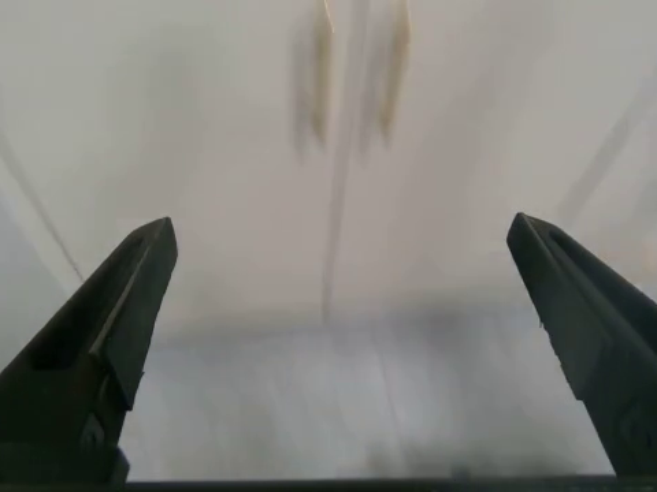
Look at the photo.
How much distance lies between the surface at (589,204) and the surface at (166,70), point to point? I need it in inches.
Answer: 26.9 in
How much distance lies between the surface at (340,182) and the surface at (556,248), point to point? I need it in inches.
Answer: 19.6 in
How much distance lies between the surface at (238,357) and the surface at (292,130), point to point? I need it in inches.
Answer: 22.6 in
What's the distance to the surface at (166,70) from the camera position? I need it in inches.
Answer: 17.4 in
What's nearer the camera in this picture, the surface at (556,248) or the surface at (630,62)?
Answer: the surface at (556,248)
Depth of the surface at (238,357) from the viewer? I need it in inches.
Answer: 37.2 in
